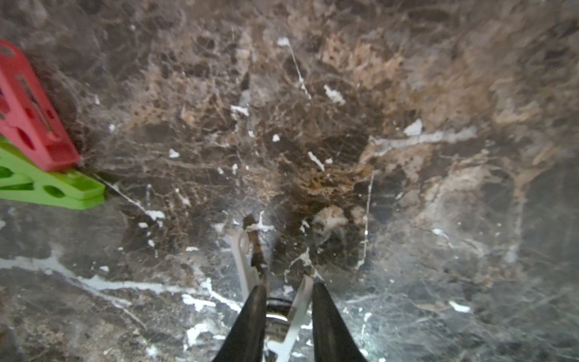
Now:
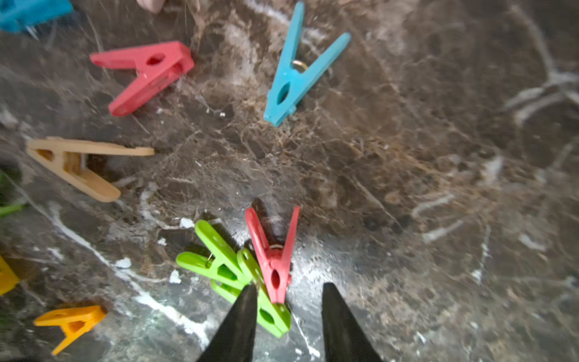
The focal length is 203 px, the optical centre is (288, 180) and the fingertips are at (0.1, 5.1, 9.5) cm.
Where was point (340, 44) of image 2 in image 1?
out of view
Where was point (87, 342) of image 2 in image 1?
out of view
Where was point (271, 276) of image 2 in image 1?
[19, 137]
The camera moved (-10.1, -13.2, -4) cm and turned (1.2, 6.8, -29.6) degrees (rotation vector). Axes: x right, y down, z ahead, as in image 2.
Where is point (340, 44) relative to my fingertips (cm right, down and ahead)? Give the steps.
In image 1: out of view, so can't triangulate
Estimated depth ≈ 9.8 cm
Right of the camera ≈ 2.5 cm
Down from the camera ≈ -6.1 cm
Offset = (right, down, depth) - fingertips = (2.5, -6.1, 9.8) - (0.1, 5.1, 9.5) = (2.4, -11.2, 0.3) cm
Would the fingertips close on that exact spot? no
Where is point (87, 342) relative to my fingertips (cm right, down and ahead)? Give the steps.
In image 1: out of view, so can't triangulate
Estimated depth ≈ 16.0 cm
Right of the camera ≈ -15.9 cm
Down from the camera ≈ 12.0 cm
Offset = (right, down, depth) - fingertips = (-15.9, 12.0, 16.0) - (0.1, 5.1, 9.5) = (-16.0, 6.9, 6.5) cm
Would the fingertips close on that exact spot? no
